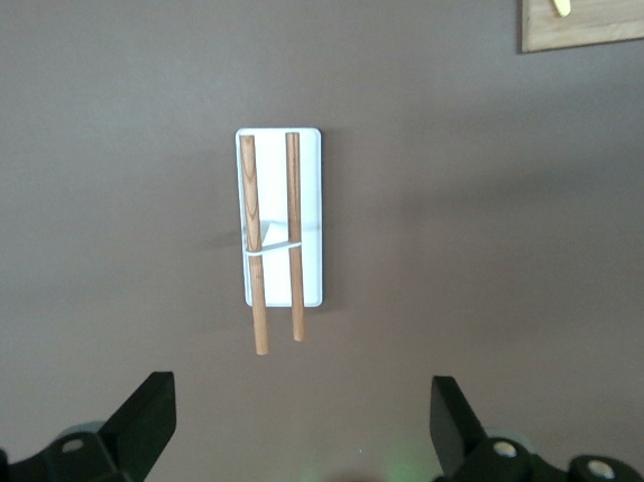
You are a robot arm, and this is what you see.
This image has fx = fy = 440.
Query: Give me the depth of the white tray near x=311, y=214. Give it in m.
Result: 0.565 meters
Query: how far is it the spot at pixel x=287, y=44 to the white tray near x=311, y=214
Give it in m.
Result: 0.208 meters
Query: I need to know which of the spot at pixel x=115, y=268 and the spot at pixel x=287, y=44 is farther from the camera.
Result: the spot at pixel x=115, y=268
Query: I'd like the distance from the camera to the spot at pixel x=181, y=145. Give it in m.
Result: 0.549 meters
